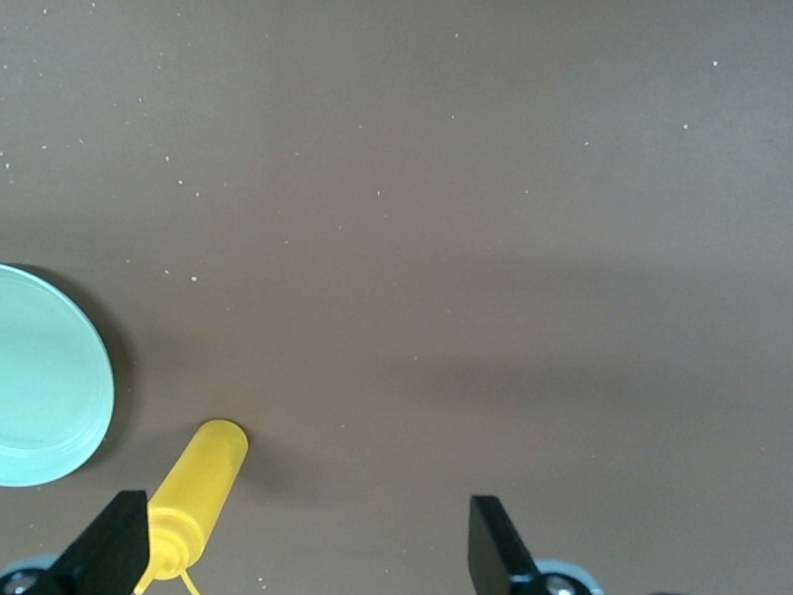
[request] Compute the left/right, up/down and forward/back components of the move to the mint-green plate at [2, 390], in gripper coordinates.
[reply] In the end effector's own frame, reaching the mint-green plate at [2, 390] takes a move of 11.4 inches to the left, 1.9 inches down and 12.3 inches forward.
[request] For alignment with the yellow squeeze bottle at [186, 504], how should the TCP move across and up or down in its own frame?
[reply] It's 3.8 inches to the left and 3.7 inches down.
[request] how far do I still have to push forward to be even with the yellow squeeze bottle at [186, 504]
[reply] Estimated 7.6 inches.
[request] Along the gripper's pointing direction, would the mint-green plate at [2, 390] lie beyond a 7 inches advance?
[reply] yes
